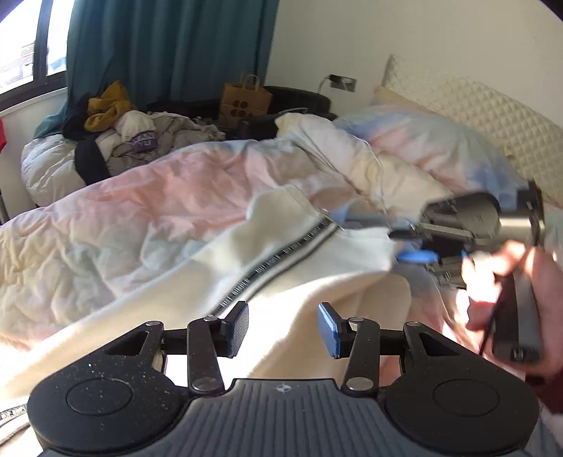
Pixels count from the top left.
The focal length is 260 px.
the surface at (263, 71) observed depth: 66.1 inches
bed pixel: (147, 197)
depth excess of the surface at (427, 236) over the surface at (466, 264): 1.6 inches
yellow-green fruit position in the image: Not in this picture
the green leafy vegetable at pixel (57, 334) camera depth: Not visible
